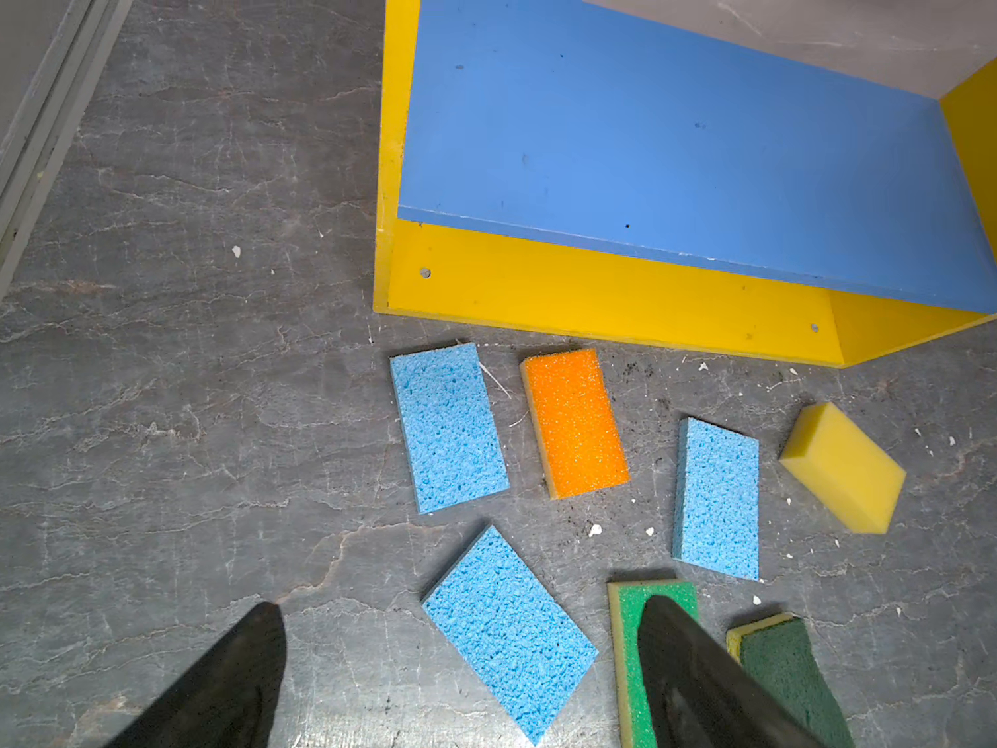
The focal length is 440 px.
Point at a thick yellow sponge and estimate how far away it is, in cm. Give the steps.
Pixel: (833, 458)
Endpoints: (818, 498), (872, 440)
Size in the image = √((872 − 818)² + (498 − 440)²) = 79 px
True size ≈ 7.5 cm
Depth = focal length × true size ÷ size in the image = 440 × 7.5 ÷ 79 = 41.8 cm
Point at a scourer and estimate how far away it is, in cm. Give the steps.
Pixel: (578, 436)
Endpoints: (535, 430), (611, 412)
Size in the image = √((611 − 535)² + (430 − 412)²) = 78 px
True size ≈ 7.1 cm
Depth = focal length × true size ÷ size in the image = 440 × 7.1 ÷ 78 = 40.1 cm
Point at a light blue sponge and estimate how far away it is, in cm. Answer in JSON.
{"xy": [718, 456], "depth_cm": 40.9}
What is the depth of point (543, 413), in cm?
37.7
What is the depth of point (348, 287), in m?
0.39
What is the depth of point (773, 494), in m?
0.43
